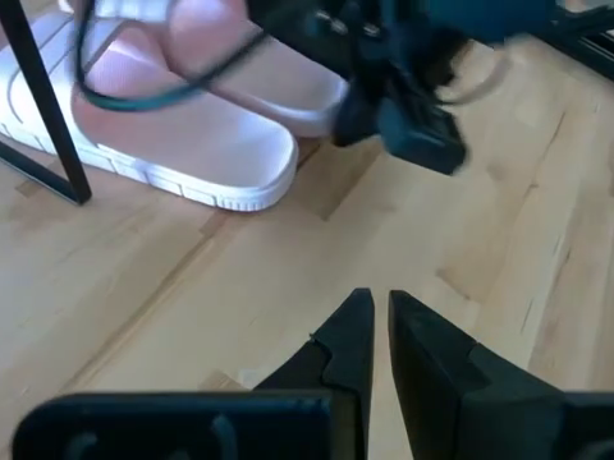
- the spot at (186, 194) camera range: 311 millimeters.
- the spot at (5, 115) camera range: 307 millimeters.
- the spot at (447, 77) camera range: 274 millimeters.
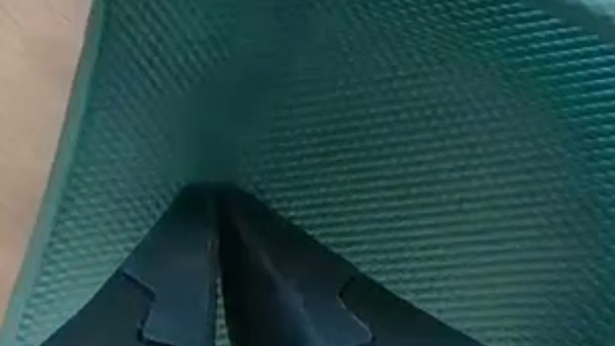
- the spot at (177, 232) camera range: 86 millimeters.
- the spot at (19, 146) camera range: 257 millimeters.
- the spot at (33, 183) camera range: 260 millimeters.
